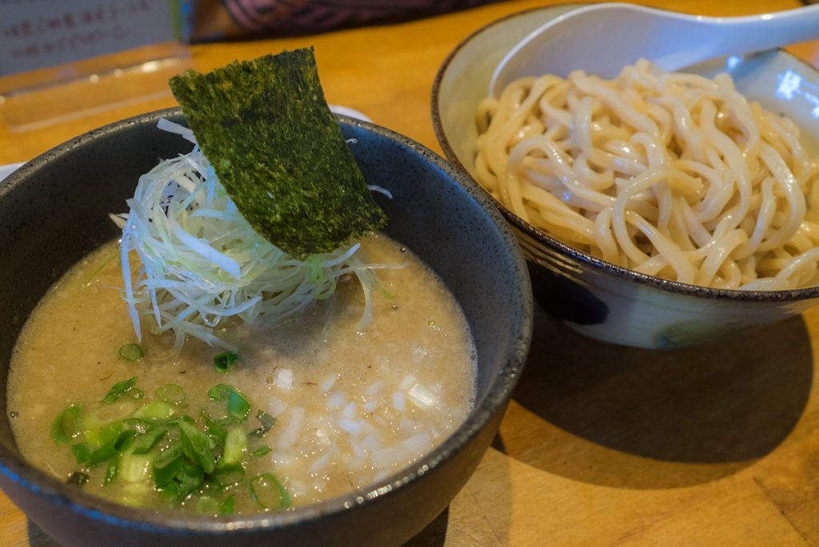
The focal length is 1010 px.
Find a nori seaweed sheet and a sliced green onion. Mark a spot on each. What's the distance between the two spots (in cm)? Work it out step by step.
Nori seaweed sheet: at (279, 150), depth ≈ 31.4 cm
Sliced green onion: at (197, 447), depth ≈ 28.1 cm
Difference in the image plane ≈ 8.8 cm
Depth difference = 31.4 - 28.1 = 3.3 cm
Total distance = √(difference in the image plane² + depth difference²) = √(8.8² + 3.3²) = 9.4 cm
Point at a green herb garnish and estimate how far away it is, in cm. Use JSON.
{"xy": [174, 449], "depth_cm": 28.2}
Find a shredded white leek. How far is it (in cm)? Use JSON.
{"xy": [213, 258], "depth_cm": 30.6}
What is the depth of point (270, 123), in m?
0.313
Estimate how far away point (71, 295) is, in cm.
33.3
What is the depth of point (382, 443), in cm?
29.8
